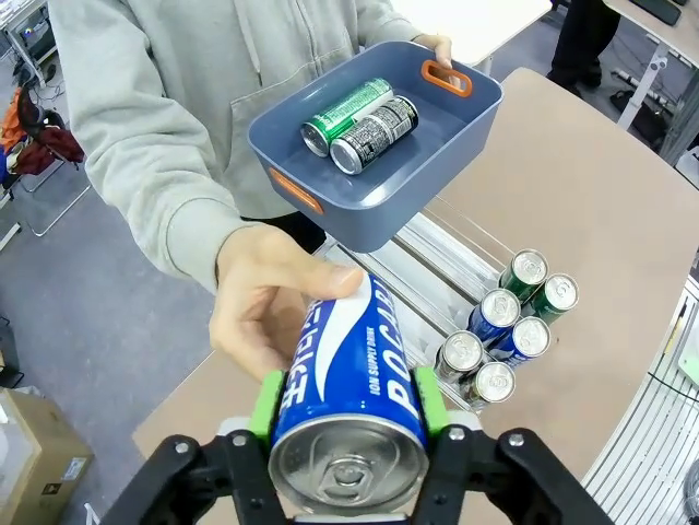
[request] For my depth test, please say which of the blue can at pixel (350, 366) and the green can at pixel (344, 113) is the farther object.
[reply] green can
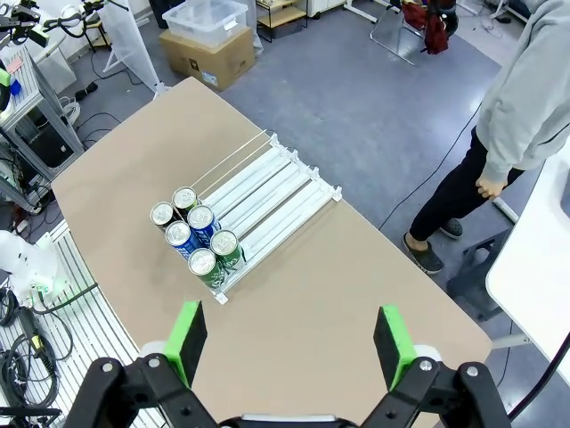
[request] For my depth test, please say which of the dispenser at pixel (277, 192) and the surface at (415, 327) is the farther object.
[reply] dispenser at pixel (277, 192)
